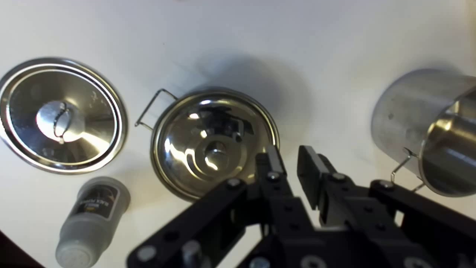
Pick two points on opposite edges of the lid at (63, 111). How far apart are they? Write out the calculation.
True size ~ 9.7 cm
Endpoints: (63, 58), (63, 173)
Apparent size = 173 - 58 = 115 px
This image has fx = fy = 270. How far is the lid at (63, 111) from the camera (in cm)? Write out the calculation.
Distance from the camera = focal length * true size / apparent size = 270 * 9.7 / 115 = 22.8 cm
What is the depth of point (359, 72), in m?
0.240
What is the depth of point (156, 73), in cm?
21.8
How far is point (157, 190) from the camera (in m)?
0.258
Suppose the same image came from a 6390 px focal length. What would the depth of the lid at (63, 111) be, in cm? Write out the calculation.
Distance from the camera = focal length * true size / apparent size = 6390 * 9.7 / 115 = 539.0 cm
